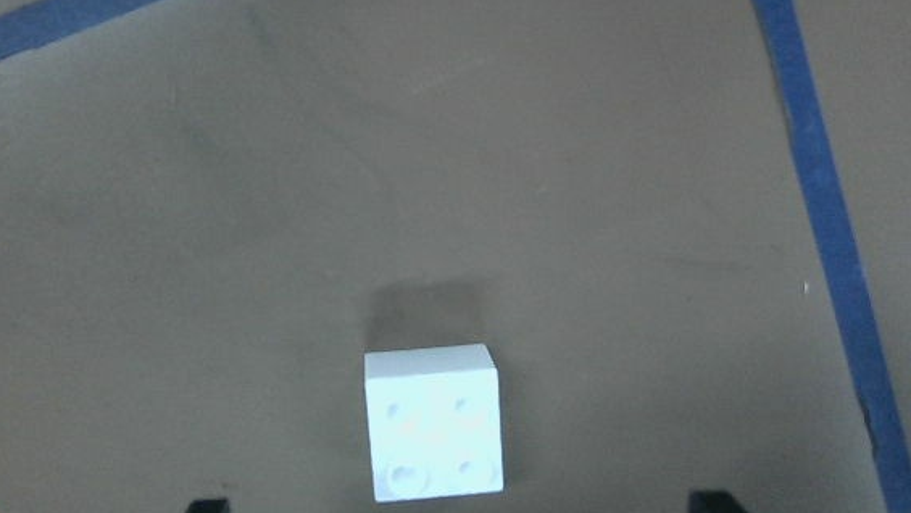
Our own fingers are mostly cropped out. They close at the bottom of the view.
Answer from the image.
How far is the white block at pixel (434, 402) from my fingertips?
A) 0.5 inches
B) 0.2 inches
C) 2.1 inches
D) 1.0 inches
Answer:
D)
